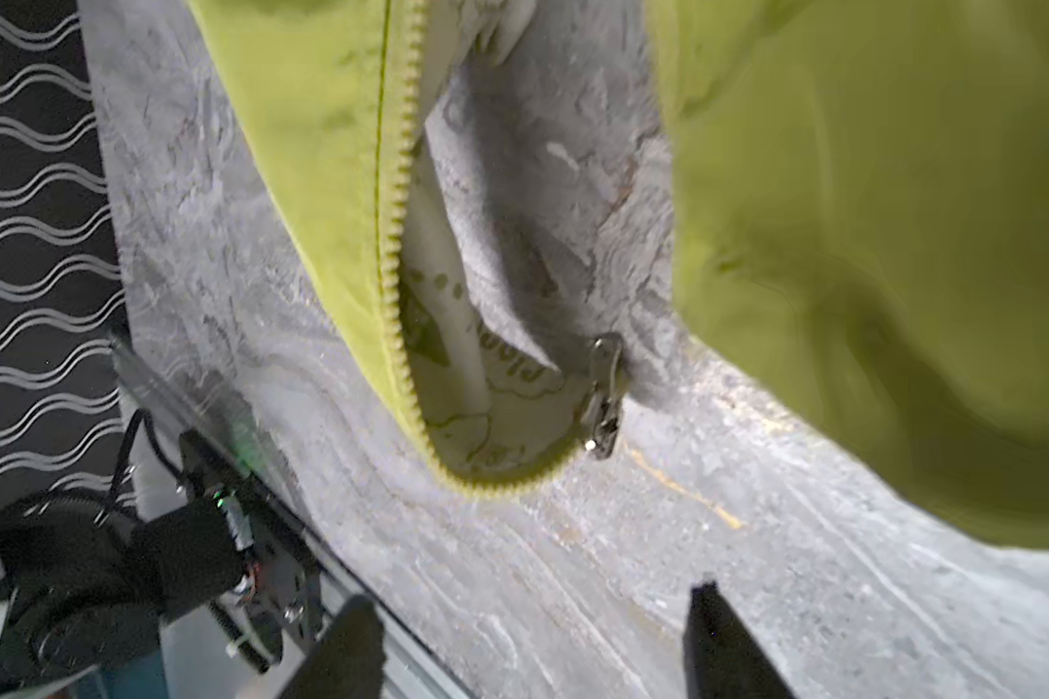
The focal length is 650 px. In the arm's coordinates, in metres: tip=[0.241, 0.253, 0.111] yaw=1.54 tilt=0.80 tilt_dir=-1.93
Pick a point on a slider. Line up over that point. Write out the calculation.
Slider: at (606, 398)
Spot straight below the gripper: (787, 416)
Offset right in the image ≈ -0.056 m
Offset up in the image ≈ -0.014 m (measured parallel to the ground, though from here the point appears above the landing spot)
Image right, in the arm's axes = (cos(yaw), sin(yaw)) = (cos(1.54), sin(1.54)) = (0.031, 1.000)
Image up, in the arm's axes = (-sin(yaw), cos(yaw)) = (-1.000, 0.031)
Move = offset right × image right + offset up × image up = -0.056 × (0.031, 1.000) + (-0.014) × (-1.000, 0.031) = (0.012, -0.056) m
Goal = tip + move = (0.241, 0.253) + (0.012, -0.056) = (0.253, 0.197) m
Distance to move = √(0.012² + (-0.056)²) = 0.057 m
Lined up to begin with (within 0.02 m)? 0.057 ≥ 0.02, so no
